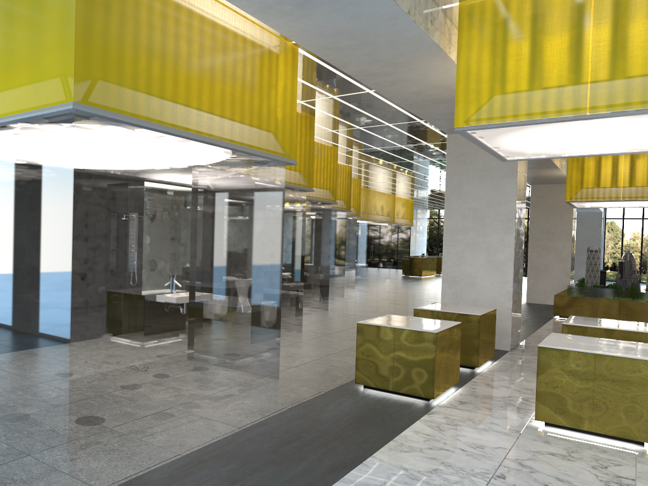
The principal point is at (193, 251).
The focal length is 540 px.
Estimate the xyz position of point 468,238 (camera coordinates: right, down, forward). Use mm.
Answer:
(6953, -327, 13612)

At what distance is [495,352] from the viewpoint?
1285cm

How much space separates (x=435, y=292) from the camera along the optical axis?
28332 millimetres

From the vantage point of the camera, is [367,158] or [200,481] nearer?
[200,481]

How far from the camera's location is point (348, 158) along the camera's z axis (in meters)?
21.9

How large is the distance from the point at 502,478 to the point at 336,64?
6241 millimetres

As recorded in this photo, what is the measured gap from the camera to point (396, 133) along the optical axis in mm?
16583

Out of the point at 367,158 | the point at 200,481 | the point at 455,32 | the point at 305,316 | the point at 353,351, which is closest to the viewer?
the point at 200,481

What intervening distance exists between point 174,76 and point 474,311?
808 centimetres

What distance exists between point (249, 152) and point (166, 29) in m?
2.32

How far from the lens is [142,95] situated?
666 cm

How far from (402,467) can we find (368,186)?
28713 mm

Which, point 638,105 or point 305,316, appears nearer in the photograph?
point 638,105

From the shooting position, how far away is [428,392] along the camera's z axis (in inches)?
333

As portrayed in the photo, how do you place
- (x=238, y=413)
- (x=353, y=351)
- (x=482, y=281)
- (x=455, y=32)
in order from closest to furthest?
(x=238, y=413)
(x=455, y=32)
(x=353, y=351)
(x=482, y=281)

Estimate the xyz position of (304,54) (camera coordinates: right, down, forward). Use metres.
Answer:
(2.04, -3.59, 9.83)

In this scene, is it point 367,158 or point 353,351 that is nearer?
point 353,351

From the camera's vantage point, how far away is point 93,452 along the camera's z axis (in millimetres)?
6212

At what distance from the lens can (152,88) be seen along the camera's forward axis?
22.3ft

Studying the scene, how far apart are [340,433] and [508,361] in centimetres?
696

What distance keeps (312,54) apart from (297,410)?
6249mm

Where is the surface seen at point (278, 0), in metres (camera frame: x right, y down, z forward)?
(1.04, -2.99, 6.45)

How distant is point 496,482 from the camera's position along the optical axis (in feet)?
18.8
